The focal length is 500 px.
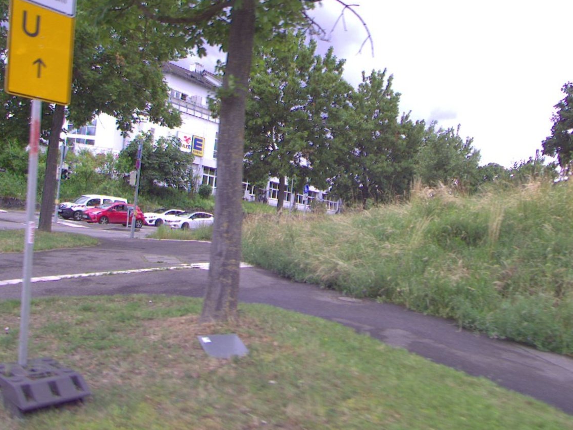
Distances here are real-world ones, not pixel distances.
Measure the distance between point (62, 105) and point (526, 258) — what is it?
29.3 feet

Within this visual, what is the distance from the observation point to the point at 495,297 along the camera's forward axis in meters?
8.03

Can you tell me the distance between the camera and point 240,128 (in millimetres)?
5774

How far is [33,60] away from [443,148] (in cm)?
1918

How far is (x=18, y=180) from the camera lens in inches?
1482

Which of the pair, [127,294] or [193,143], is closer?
[127,294]

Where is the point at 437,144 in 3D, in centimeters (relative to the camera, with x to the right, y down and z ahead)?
(623, -278, 2054)

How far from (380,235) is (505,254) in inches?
130

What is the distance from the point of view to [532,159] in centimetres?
6713

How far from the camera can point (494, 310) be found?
7.95m

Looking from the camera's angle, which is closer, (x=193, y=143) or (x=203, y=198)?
(x=203, y=198)

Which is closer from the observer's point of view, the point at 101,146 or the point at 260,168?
the point at 260,168

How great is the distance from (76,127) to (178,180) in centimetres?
2537

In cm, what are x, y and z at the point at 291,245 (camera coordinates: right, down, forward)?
(13, 75, 1283)

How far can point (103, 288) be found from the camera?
8.26 meters

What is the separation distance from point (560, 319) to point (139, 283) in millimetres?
6796

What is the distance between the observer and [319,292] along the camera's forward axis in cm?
993

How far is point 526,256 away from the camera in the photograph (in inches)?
384

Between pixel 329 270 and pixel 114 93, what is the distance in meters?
7.74

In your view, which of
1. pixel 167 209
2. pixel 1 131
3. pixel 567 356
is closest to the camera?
pixel 567 356

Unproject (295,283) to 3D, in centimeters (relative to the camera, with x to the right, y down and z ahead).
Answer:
(21, 142, 1080)

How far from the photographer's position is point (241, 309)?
6.82 meters

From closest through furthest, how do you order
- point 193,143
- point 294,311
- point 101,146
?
point 294,311 < point 101,146 < point 193,143
